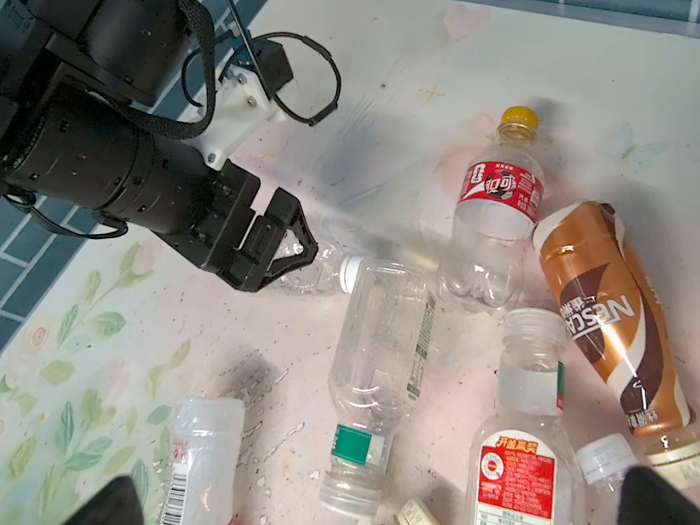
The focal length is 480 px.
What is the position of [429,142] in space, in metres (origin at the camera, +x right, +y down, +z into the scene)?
(0.080, -0.111, 0.467)

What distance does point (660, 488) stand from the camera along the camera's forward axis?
0.266ft

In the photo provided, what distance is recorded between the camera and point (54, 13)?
20.9 centimetres

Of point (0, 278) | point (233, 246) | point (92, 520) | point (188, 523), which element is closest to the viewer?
point (92, 520)

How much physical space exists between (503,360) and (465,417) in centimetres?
5.8

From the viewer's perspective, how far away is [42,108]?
0.217 m

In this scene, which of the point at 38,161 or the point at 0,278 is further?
the point at 0,278

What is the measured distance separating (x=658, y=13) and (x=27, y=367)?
2.507ft

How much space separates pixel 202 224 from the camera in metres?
0.306

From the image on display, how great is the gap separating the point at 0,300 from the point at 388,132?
1.763 feet

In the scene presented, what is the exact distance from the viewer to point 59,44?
0.212 metres

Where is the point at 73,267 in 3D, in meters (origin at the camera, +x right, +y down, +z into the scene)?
(-0.343, 0.003, 0.626)

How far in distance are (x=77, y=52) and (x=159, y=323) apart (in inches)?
13.88

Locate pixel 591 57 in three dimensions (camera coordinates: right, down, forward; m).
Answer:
(0.225, -0.178, 0.425)

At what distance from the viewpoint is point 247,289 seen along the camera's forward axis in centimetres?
31.3

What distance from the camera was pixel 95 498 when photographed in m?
0.097

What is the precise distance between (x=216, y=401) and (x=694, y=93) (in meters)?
0.448

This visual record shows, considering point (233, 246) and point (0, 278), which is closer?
point (233, 246)

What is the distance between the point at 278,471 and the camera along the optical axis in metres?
0.410

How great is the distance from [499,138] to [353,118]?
0.182 metres

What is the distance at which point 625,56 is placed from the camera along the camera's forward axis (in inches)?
16.19

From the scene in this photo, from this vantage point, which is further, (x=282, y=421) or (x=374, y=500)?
(x=282, y=421)

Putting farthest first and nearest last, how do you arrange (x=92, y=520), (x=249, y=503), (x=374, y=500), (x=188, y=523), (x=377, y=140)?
(x=377, y=140) > (x=249, y=503) > (x=188, y=523) > (x=374, y=500) > (x=92, y=520)
